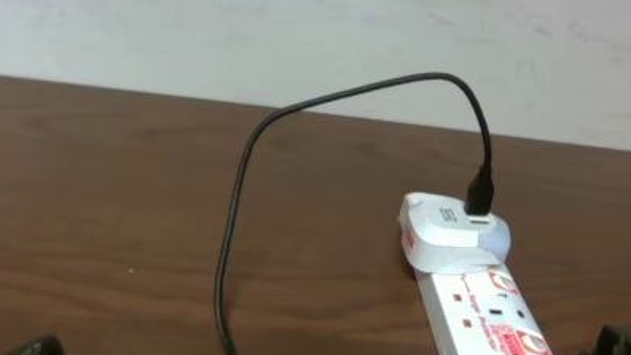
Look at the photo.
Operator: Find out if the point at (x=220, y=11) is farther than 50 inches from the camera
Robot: nope
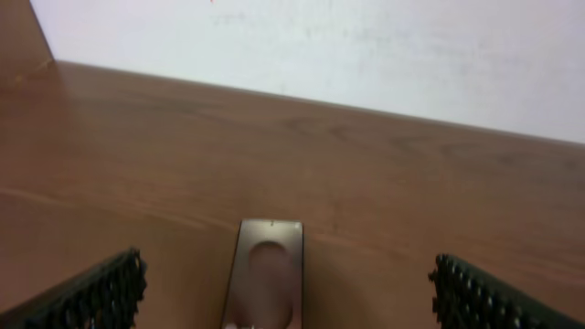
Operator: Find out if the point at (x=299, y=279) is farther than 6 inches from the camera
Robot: yep
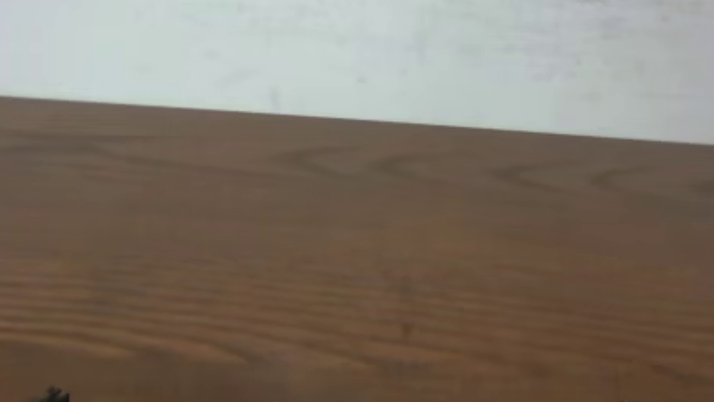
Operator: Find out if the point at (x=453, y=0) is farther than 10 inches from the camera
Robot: yep
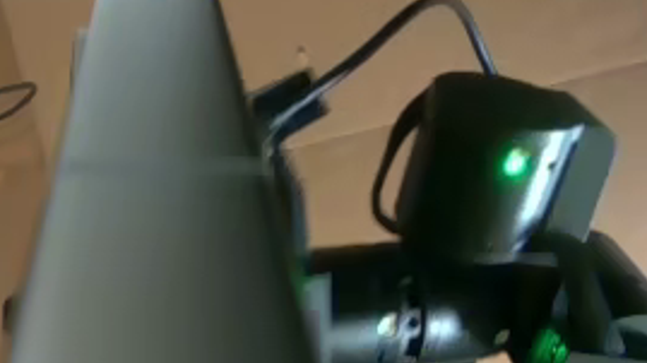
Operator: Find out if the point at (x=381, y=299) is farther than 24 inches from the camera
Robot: nope
